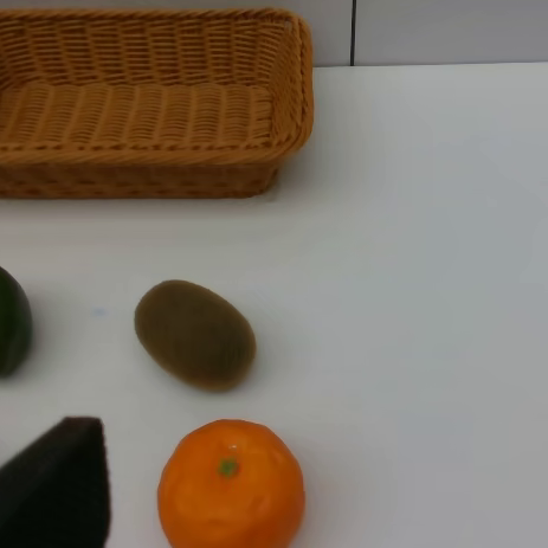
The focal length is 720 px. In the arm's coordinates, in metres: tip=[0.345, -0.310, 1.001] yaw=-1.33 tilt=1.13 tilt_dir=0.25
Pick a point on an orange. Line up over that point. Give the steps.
Orange: pixel (232, 487)
Spot straight below the gripper: below the image
Error right in the image ≈ -0.040 m
Error up in the image ≈ 0.092 m
Image right, in the arm's axes = (cos(yaw), sin(yaw)) = (cos(-1.33), sin(-1.33)) = (0.238, -0.971)
Image up, in the arm's axes = (-sin(yaw), cos(yaw)) = (0.971, 0.238)
Move = error right × image right + error up × image up = -0.040 × (0.238, -0.971) + 0.092 × (0.971, 0.238) = (0.080, 0.061) m
Goal = tip + move = (0.345, -0.310) + (0.080, 0.061) = (0.425, -0.249) m
Distance to move = √(0.080² + 0.061²) = 0.101 m
Lined up before moving (within 0.02 m)? 0.101 ≥ 0.02, so no
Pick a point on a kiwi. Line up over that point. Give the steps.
Kiwi: pixel (194, 333)
Spot straight below the gripper: below the image
Error right in the image ≈ -0.070 m
Error up in the image ≈ 0.192 m
Image right, in the arm's axes = (cos(yaw), sin(yaw)) = (cos(-1.33), sin(-1.33)) = (0.238, -0.971)
Image up, in the arm's axes = (-sin(yaw), cos(yaw)) = (0.971, 0.238)
Move = error right × image right + error up × image up = -0.070 × (0.238, -0.971) + 0.192 × (0.971, 0.238) = (0.170, 0.114) m
Goal = tip + move = (0.345, -0.310) + (0.170, 0.114) = (0.515, -0.196) m
Distance to move = √(0.170² + 0.114²) = 0.205 m
Lined up before moving (within 0.02 m)? 0.205 ≥ 0.02, so no
